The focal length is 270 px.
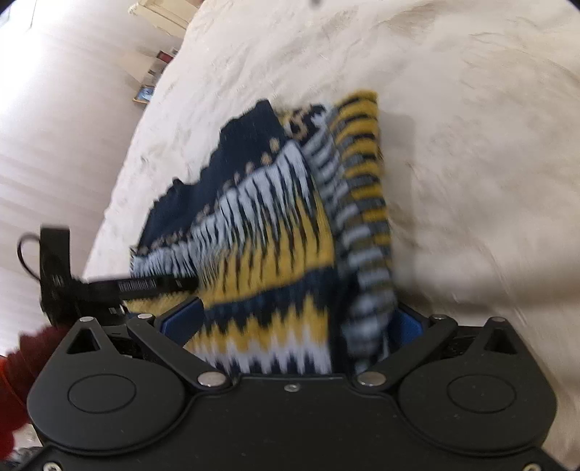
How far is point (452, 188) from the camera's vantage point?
97 mm

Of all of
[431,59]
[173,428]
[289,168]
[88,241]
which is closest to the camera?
[173,428]

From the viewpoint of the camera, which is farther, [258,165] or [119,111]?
[119,111]

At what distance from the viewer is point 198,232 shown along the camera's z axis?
0.239m

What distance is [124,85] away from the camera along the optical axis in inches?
55.14

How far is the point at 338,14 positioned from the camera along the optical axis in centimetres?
17.7

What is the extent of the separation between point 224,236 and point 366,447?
182 millimetres

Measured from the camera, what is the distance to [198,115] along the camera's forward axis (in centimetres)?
36.5

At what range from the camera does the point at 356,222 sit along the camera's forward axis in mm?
128

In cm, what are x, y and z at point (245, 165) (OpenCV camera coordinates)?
(-4.0, -5.8, 20.6)

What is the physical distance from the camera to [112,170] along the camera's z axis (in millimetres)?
1419

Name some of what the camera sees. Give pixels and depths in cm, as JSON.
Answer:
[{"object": "sweater", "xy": [268, 232], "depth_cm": 16.8}, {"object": "embroidered bedspread", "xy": [452, 163], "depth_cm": 9.8}]

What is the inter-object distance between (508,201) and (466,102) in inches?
2.01

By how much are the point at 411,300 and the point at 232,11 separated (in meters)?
0.812

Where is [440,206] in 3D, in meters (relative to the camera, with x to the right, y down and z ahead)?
(0.062, -0.014, 0.102)

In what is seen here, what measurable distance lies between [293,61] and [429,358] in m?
0.246

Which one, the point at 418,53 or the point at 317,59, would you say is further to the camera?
the point at 317,59

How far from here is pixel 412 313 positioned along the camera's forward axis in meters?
0.104
